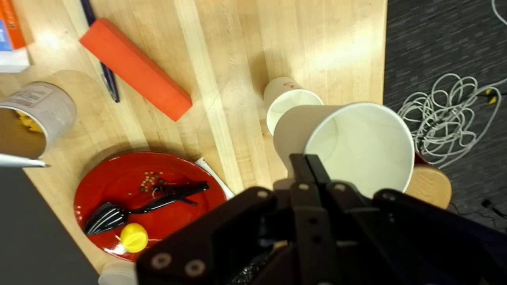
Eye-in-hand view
**To get the red plate at x=95, y=182 more centred, should the arm rotate the camera a bit right?**
No

**Hauling the red block at x=136, y=69 over to the smaller white cup at x=282, y=88, which side of the red block at x=136, y=69 is the leading side, left or right?**
Right

**Turn this picture upside down. Is the white paper cup at x=366, y=147 then on the right or left of the red block at x=136, y=69?**
Left

